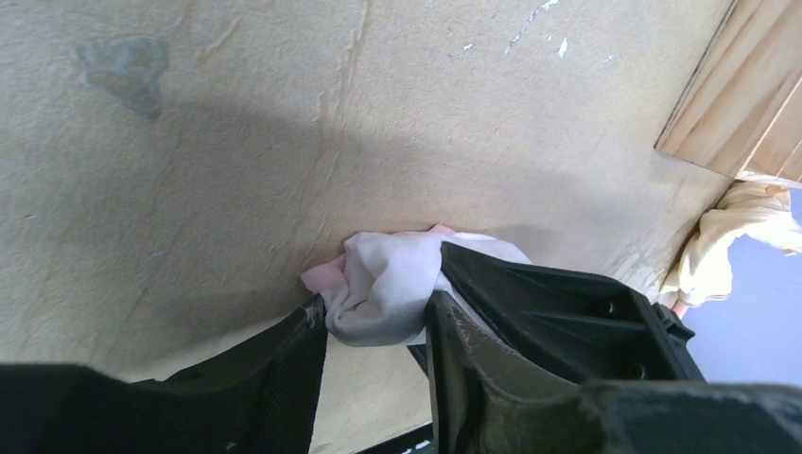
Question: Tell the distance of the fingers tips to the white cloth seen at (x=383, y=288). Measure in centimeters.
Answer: roughly 1.3 cm

